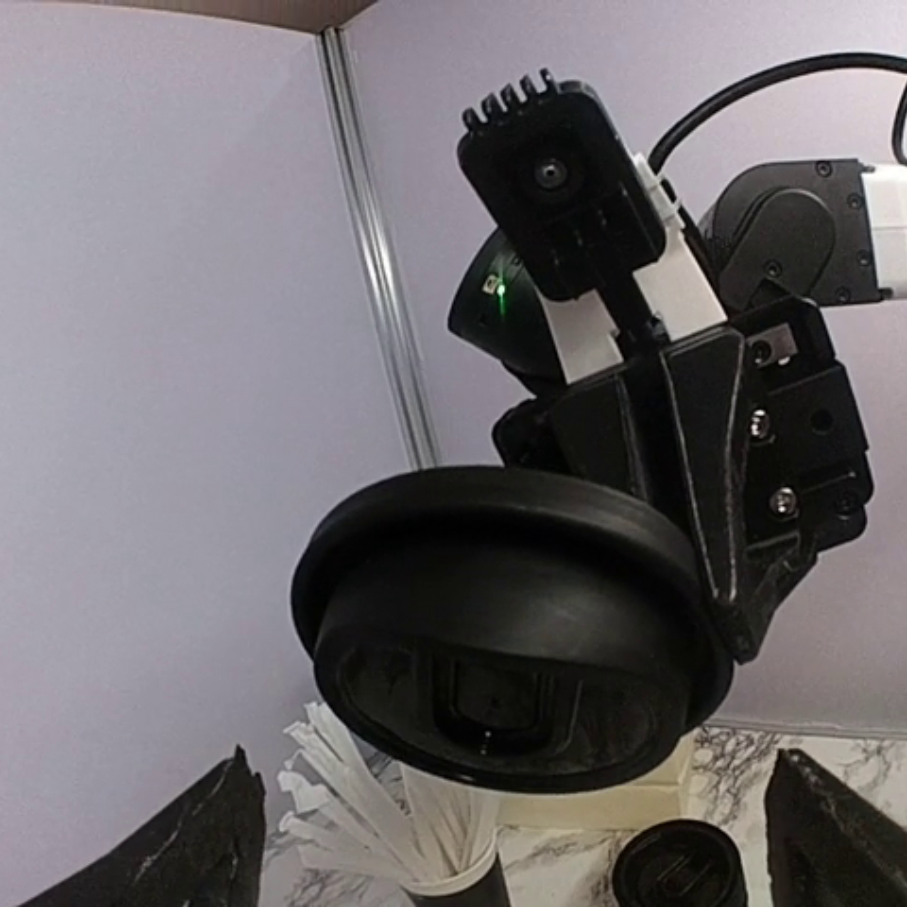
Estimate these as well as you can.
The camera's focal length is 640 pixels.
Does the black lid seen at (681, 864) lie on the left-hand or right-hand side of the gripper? right
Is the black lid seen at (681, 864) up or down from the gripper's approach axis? down
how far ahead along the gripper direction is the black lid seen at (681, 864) about 6.6 in
